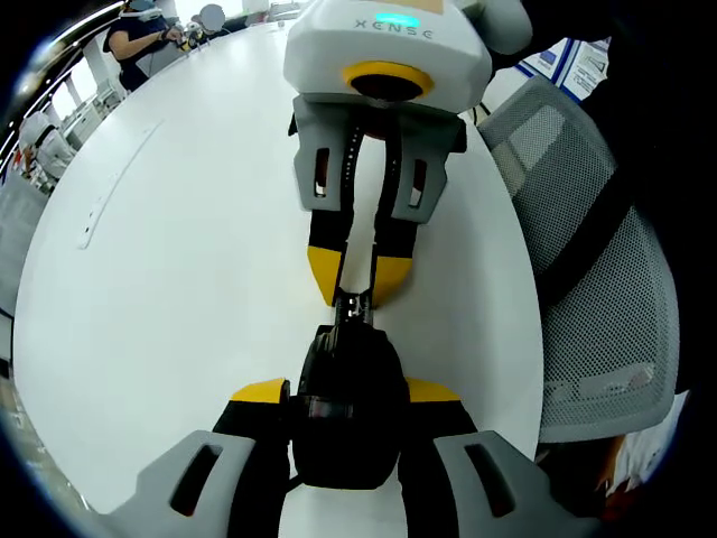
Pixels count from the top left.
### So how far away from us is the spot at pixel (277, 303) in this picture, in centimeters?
17.7cm.

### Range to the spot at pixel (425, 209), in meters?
0.125m.

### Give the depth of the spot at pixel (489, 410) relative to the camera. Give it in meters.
0.156m.

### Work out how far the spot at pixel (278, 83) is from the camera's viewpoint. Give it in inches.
12.7in.

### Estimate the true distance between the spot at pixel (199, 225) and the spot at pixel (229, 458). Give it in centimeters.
21.9cm.

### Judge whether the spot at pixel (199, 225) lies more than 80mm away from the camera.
Yes.

